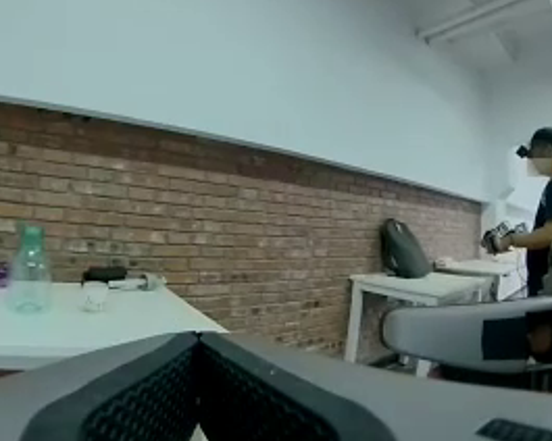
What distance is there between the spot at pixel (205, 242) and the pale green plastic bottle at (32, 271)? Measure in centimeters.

82.1cm

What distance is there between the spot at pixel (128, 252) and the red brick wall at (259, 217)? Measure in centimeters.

68.6cm

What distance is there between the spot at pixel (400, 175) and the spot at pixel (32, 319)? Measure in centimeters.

228.7cm

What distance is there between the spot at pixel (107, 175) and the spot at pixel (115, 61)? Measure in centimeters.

46.5cm

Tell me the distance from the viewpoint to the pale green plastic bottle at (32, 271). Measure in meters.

0.666m

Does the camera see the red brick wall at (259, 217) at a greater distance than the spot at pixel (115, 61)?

yes

